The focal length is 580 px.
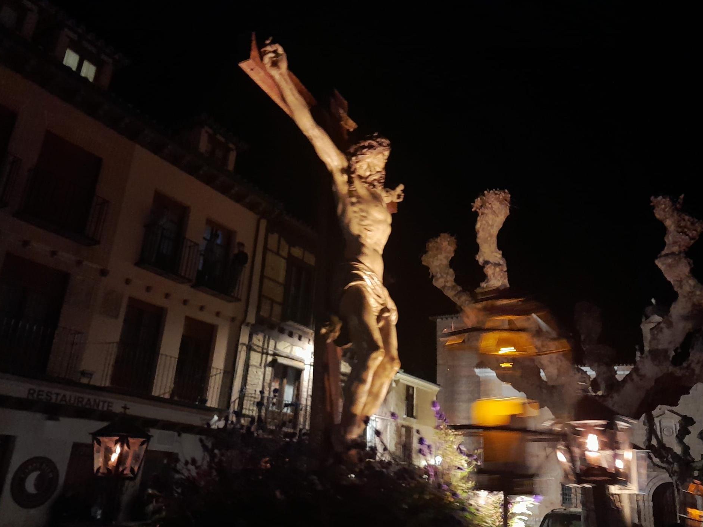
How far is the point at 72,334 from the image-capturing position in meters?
13.1

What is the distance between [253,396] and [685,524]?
37.0 ft

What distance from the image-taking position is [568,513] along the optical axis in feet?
57.8

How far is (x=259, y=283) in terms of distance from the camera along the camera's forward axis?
59.5 ft

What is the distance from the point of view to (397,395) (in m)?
24.4

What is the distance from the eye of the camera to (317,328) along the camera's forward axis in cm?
541

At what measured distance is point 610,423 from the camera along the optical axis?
199 inches

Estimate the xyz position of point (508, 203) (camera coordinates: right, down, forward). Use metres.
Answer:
(2.22, -0.85, 8.23)

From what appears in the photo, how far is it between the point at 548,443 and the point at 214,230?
12912 millimetres

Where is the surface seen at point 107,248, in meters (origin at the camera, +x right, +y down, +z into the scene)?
(-5.93, -0.36, 14.23)

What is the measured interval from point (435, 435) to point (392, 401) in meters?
14.9

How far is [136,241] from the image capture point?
14.9 meters

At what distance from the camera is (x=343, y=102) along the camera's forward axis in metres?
6.65

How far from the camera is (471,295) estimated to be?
8.26m

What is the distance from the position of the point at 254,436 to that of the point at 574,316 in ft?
30.4

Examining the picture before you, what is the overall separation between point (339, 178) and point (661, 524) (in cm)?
2585

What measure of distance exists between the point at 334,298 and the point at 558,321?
2060 millimetres

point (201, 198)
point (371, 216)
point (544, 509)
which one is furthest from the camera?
point (544, 509)

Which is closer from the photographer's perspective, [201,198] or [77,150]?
[77,150]

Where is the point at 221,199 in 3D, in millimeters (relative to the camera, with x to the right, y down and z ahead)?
(-3884, -1907, 17513)

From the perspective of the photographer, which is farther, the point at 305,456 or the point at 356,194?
the point at 356,194

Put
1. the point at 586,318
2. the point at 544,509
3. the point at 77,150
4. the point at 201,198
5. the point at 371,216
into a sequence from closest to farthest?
the point at 371,216 < the point at 586,318 < the point at 77,150 < the point at 201,198 < the point at 544,509

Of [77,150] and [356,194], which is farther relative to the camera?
[77,150]
